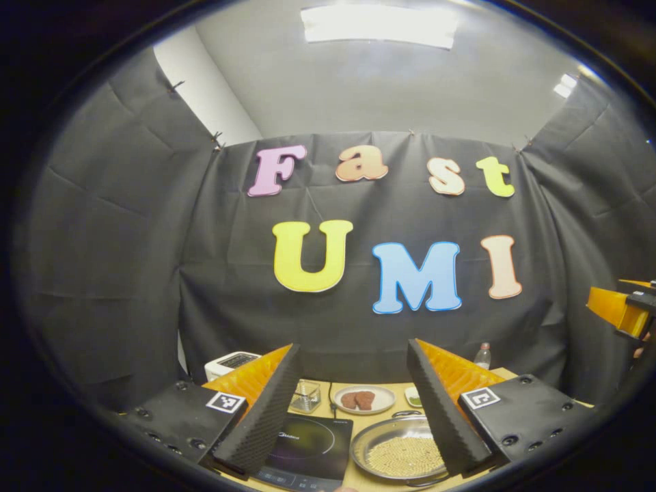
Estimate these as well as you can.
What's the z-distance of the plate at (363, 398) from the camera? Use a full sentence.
The camera sees the plate at (363, 398) at a depth of 58.5 cm.
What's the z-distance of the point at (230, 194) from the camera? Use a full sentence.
The camera sees the point at (230, 194) at a depth of 110.9 cm.
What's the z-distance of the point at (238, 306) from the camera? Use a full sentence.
The camera sees the point at (238, 306) at a depth of 90.2 cm.
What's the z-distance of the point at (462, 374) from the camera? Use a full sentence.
The camera sees the point at (462, 374) at a depth of 7.8 cm.
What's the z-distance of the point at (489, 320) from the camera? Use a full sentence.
The camera sees the point at (489, 320) at a depth of 68.9 cm.
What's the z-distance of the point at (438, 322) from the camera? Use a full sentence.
The camera sees the point at (438, 322) at a depth of 74.5 cm.
